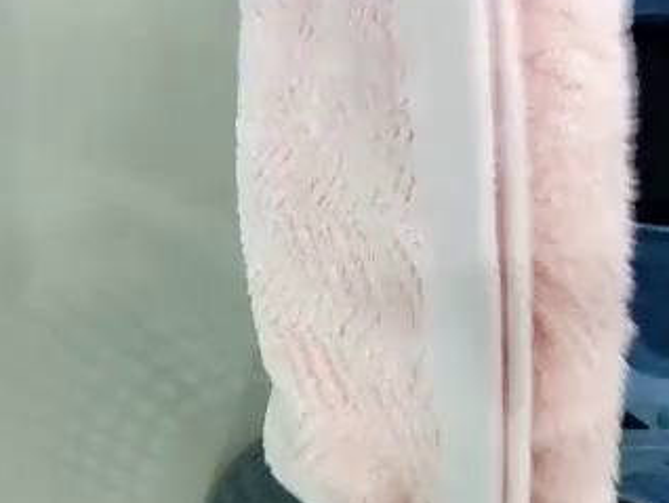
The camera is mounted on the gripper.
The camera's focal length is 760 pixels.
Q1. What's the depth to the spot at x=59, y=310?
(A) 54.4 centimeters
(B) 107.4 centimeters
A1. (A)

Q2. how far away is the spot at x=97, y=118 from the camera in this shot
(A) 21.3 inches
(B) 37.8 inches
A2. (A)

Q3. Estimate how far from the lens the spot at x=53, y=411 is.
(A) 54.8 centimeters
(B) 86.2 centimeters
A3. (A)

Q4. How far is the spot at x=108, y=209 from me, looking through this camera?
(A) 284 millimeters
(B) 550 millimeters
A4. (B)

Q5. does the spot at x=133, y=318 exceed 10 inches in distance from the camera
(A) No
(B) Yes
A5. (B)

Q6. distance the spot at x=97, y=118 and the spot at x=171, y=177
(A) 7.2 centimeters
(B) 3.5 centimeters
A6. (A)

